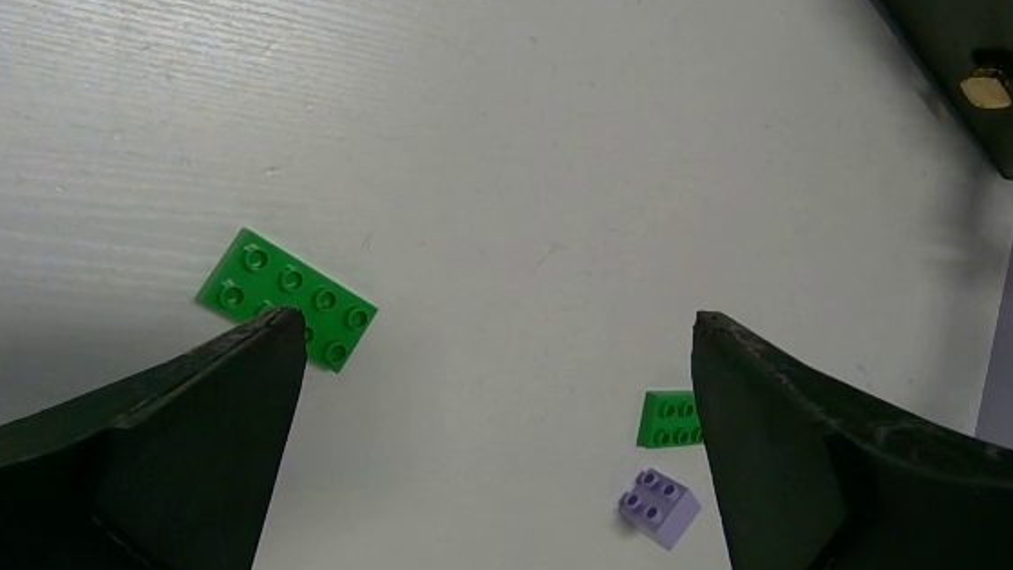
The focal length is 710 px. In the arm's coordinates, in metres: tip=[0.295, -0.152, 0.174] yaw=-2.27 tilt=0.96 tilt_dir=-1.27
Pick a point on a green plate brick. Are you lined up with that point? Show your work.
Green plate brick: at (257, 275)
Where the gripper would land if lowered straight down: (270, 250)
Offset right in the image ≈ -0.005 m
Offset up in the image ≈ -0.008 m
Image right, in the arm's axes = (cos(yaw), sin(yaw)) = (cos(-2.27), sin(-2.27)) = (-0.644, -0.765)
Image up, in the arm's axes = (-sin(yaw), cos(yaw)) = (0.765, -0.644)
Move = offset right * image right + offset up * image up = -0.005 * (-0.644, -0.765) + (-0.008) * (0.765, -0.644) = (-0.003, 0.009) m
Goal = tip + move = (0.295, -0.152) + (-0.003, 0.009) = (0.292, -0.143) m
Length of the move = sqrt((-0.003)^2 + 0.009^2) = 0.009 m
Lined up (within 0.02 m)? 0.009 < 0.02, so yes
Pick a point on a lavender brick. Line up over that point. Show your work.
Lavender brick: at (661, 505)
Where the gripper would land if lowered straight down: (270, 250)
Offset right in the image ≈ 0.204 m
Offset up in the image ≈ -0.159 m
Image right, in the arm's axes = (cos(yaw), sin(yaw)) = (cos(-2.27), sin(-2.27)) = (-0.644, -0.765)
Image up, in the arm's axes = (-sin(yaw), cos(yaw)) = (0.765, -0.644)
Move = offset right * image right + offset up * image up = 0.204 * (-0.644, -0.765) + (-0.159) * (0.765, -0.644) = (-0.253, -0.054) m
Goal = tip + move = (0.295, -0.152) + (-0.253, -0.054) = (0.042, -0.206) m
Length of the move = sqrt((-0.253)^2 + (-0.054)^2) = 0.259 m
Lined up already (within 0.02 m)? 0.259 >= 0.02, so no
